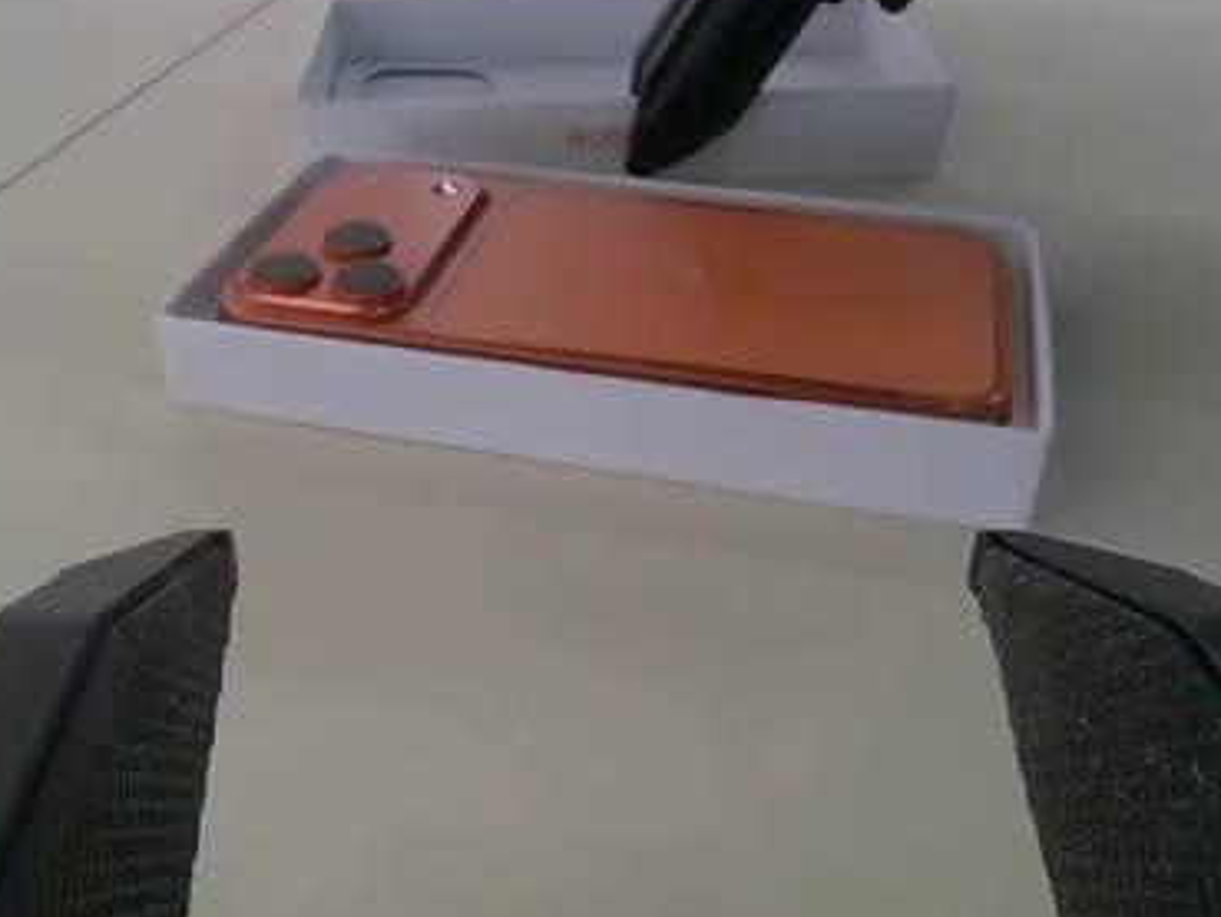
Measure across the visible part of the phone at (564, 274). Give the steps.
Actual size: about 15.8 cm
Edges: (273, 237), (1012, 332)
Apparent size = sqrt((1012 - 273)^2 + (332 - 237)^2) = 745 px
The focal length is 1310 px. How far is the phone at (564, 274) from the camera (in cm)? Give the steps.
Depth = focal length * actual size / apparent size = 1310 * 15.8 / 745 = 27.8 cm
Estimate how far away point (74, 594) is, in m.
0.083
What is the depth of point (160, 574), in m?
0.089
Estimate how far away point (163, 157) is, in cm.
39.1
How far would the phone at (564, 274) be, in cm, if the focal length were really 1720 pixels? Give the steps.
Depth = focal length * actual size / apparent size = 1720 * 15.8 / 745 = 36.5 cm
